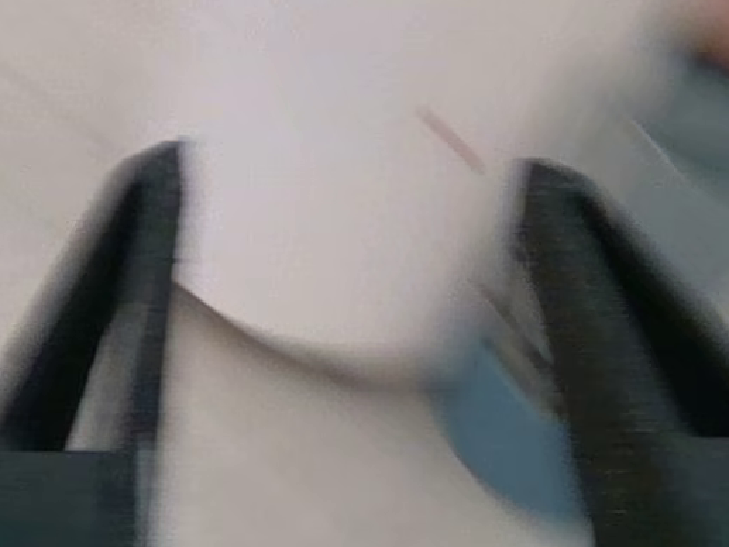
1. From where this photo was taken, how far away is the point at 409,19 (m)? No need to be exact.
around 0.30 m
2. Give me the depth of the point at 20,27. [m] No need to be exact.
around 0.58 m
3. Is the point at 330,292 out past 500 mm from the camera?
no
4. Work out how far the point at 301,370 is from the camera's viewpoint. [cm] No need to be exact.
around 42 cm
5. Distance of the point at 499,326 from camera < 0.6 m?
yes
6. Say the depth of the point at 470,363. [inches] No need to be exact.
around 16 in
